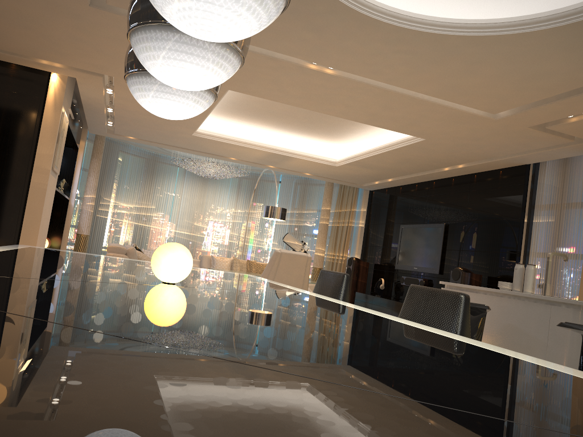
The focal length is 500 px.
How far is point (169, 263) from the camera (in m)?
1.482
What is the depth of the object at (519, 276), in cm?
371.8
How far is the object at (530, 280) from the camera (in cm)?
361.8
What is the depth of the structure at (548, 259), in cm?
353.3
